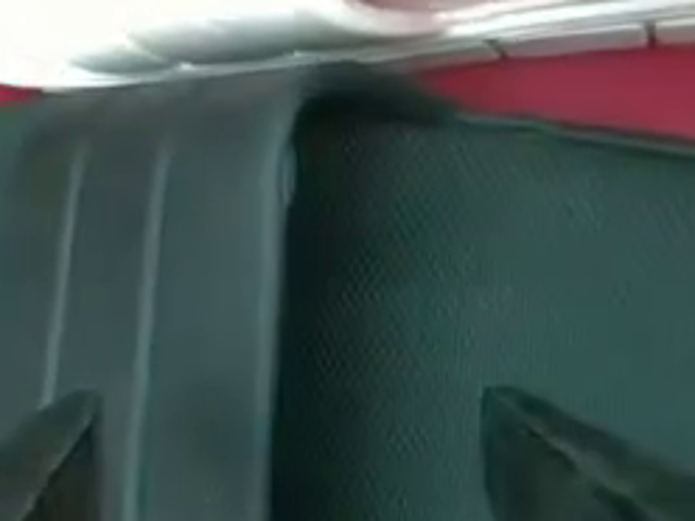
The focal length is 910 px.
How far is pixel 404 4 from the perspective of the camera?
0.449ft

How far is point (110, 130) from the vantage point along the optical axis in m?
0.146

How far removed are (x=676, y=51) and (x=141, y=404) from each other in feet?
0.337

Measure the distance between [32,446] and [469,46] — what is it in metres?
0.098

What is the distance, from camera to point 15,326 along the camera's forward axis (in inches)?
6.15

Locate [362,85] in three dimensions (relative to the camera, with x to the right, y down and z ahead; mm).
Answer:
(2, -26, 139)

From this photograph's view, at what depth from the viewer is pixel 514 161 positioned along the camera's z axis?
0.478 ft

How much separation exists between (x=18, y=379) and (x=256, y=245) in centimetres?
5.9

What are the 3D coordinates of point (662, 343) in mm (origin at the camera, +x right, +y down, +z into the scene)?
(45, 12, 141)

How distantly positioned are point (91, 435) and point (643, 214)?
0.299 feet

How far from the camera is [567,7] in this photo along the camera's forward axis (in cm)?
13.5

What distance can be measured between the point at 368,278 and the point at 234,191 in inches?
1.07

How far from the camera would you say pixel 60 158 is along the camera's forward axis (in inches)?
5.98

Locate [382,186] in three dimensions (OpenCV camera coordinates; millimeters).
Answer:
(5, -12, 144)

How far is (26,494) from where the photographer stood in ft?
0.241

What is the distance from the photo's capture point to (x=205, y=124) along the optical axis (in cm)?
13.3

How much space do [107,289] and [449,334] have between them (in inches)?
2.13

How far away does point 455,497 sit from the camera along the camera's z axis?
0.141 m
